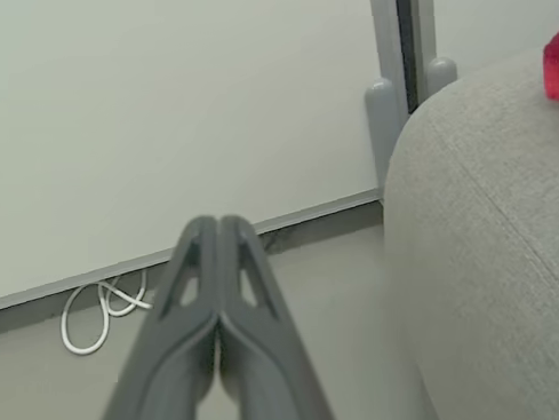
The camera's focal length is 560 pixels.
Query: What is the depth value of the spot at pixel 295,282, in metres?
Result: 0.817m or so.
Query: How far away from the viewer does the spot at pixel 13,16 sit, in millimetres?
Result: About 597mm.
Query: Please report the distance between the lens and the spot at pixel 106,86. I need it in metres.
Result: Estimated at 0.659m.
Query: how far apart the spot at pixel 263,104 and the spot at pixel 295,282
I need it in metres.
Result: Just about 0.264m.
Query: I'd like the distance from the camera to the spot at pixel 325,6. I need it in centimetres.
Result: Its depth is about 66.1cm.
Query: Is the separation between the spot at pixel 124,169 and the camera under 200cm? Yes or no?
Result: yes
